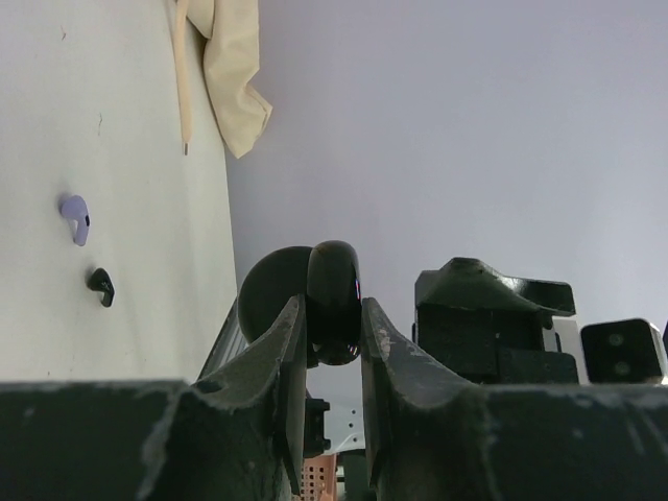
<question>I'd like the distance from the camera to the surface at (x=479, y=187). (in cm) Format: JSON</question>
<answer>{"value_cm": 74.0}</answer>
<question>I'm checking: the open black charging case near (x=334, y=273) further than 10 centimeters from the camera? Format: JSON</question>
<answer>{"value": true}</answer>
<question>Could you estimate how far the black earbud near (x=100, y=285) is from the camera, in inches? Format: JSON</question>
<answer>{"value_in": 10.8}</answer>
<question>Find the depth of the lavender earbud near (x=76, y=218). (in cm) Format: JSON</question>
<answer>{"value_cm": 24.8}</answer>
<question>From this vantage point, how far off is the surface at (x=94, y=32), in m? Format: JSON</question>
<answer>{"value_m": 0.283}</answer>
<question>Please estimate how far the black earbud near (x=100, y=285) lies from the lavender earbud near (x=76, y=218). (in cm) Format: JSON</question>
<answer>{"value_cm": 5.0}</answer>
